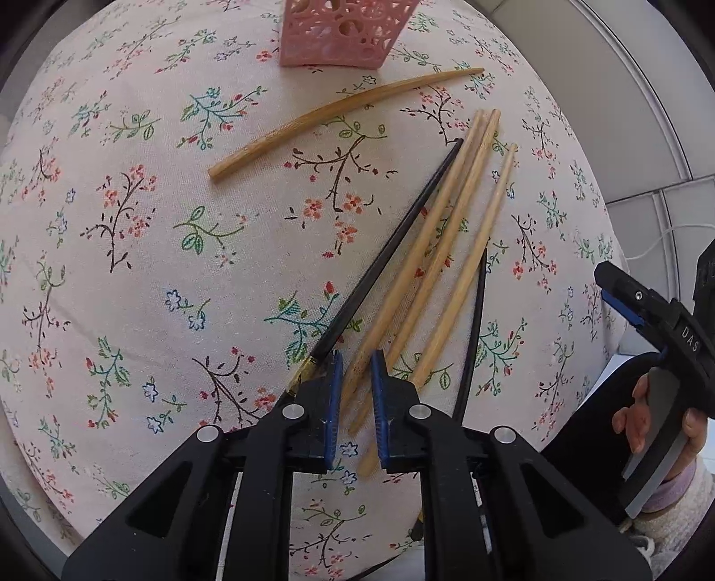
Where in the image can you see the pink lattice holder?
(344, 31)

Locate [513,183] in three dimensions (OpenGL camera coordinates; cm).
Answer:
(11.0, 7.7, -16.2)

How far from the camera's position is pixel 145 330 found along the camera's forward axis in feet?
0.326

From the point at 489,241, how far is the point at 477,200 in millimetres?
26

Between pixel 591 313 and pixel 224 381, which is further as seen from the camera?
pixel 591 313

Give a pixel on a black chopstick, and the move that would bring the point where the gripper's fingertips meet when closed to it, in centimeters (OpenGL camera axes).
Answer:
(380, 264), offset (1.1, 4.8, 0.1)

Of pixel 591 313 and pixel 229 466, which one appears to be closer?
pixel 229 466

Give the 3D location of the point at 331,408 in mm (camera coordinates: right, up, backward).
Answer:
(-8, -37, -81)

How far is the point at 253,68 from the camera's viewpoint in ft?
0.384

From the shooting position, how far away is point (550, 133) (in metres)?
0.186

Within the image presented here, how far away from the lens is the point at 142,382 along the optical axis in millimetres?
97

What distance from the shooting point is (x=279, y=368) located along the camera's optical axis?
0.382 feet

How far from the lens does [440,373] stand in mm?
138

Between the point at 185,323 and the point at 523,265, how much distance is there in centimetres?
19.7

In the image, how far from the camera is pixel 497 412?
0.149 meters

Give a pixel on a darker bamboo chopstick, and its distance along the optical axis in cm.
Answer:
(335,109), 12.4 cm

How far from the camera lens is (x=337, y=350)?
123 mm

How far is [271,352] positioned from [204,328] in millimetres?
33

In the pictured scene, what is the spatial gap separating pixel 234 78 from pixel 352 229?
120 mm

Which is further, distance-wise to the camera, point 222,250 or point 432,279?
point 432,279
